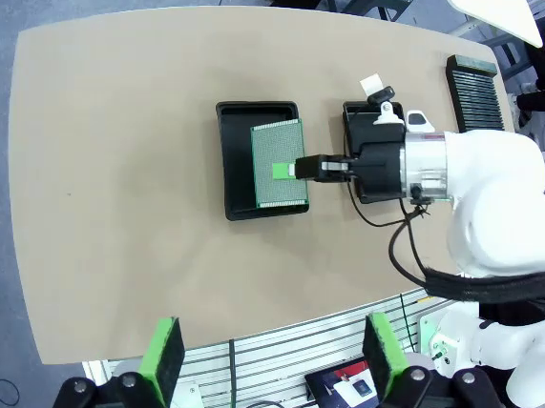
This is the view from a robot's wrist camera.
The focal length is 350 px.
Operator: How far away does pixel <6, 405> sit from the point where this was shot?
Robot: About 1.047m.
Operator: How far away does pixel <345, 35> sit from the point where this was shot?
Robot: About 0.646m.
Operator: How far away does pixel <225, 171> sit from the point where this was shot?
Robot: About 0.531m.
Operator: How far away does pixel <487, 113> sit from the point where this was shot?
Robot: About 0.740m.
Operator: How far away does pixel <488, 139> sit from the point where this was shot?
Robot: About 0.334m.
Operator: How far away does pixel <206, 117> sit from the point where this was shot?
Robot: About 0.554m.
